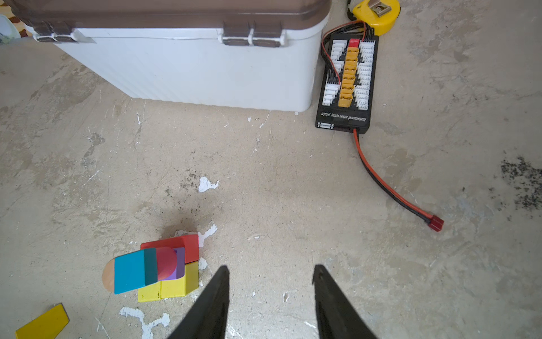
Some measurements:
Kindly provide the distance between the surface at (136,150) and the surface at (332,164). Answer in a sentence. Measured in 3D, the distance from the surface at (136,150) to the surface at (332,164) is 30.4 centimetres.
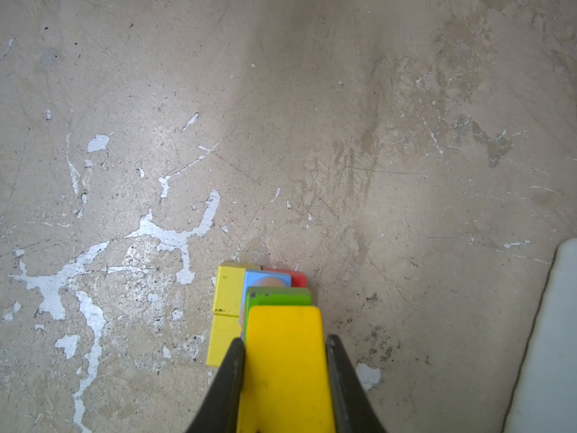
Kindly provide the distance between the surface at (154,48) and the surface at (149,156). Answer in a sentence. Measured in 3D, the distance from the surface at (154,48) to the surface at (149,156) is 8.5 centimetres.
